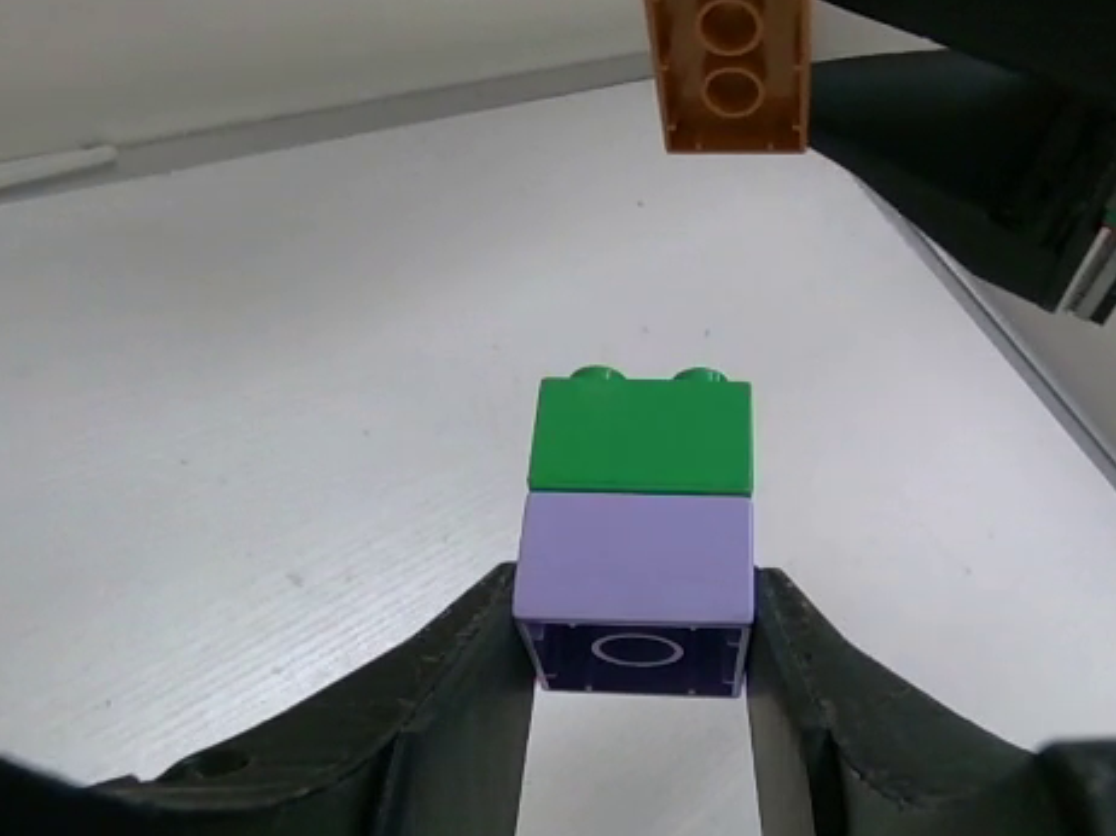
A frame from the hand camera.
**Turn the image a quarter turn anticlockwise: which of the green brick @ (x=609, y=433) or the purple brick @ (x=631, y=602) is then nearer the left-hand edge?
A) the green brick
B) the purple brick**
A) the green brick

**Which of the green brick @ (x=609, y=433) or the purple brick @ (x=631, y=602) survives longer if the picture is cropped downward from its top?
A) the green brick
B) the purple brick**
B) the purple brick

